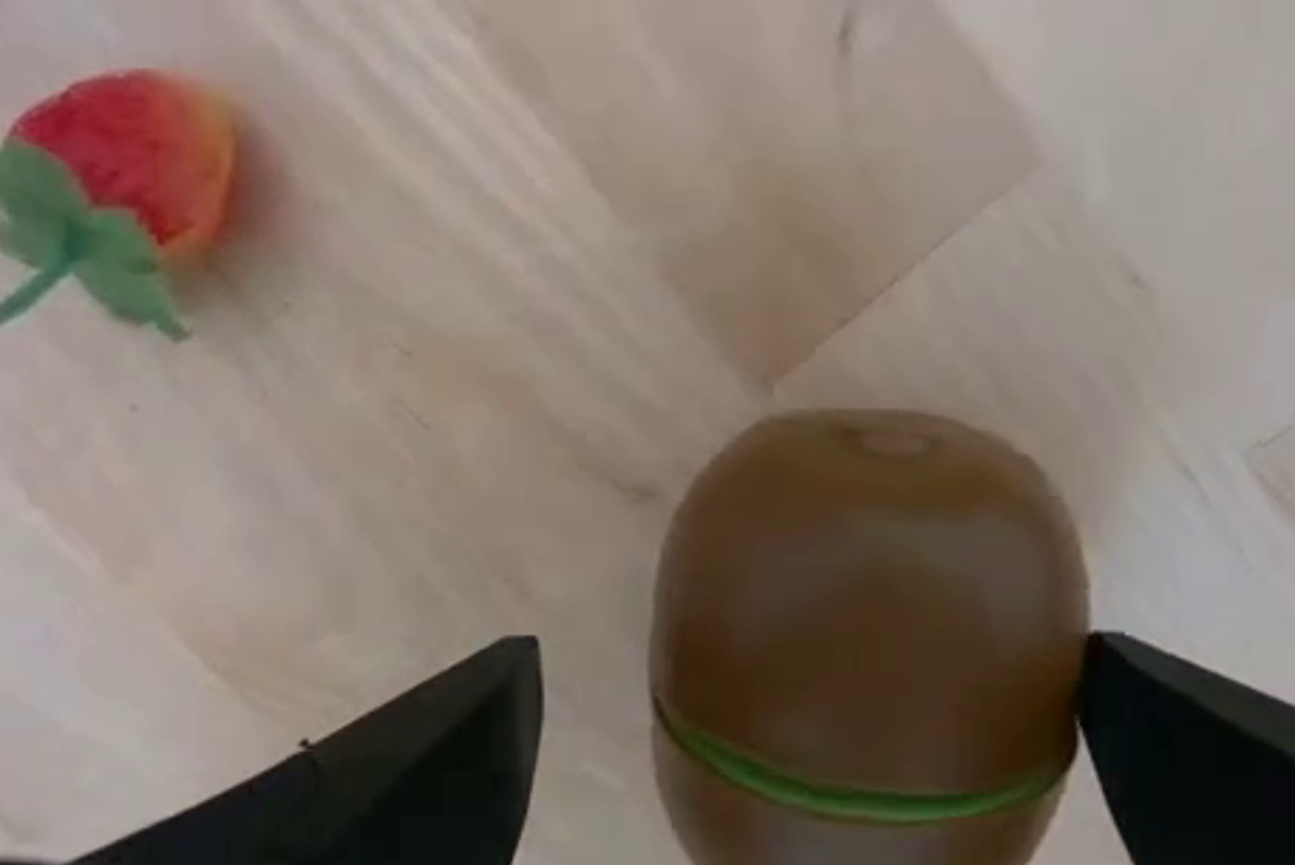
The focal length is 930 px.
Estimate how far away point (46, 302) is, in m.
0.135
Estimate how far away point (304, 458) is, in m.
0.142
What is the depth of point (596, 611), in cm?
15.0
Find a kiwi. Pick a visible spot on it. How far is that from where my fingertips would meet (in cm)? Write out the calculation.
Where the fingertips would meet: at (815, 675), depth ~ 10.9 cm
Kiwi: at (865, 704), depth ~ 10.3 cm
Ahead = object depth - fingertip depth = 10.3 - 10.9 = -0.6 cm
Right of the fingertips ~ 0.5 cm
Down from the fingertips ~ 0.2 cm
Straight-line distance = sqrt(ahead**2 + right**2 + down**2) = sqrt((-0.6)**2 + 0.5**2 + 0.2**2) = 0.8 cm
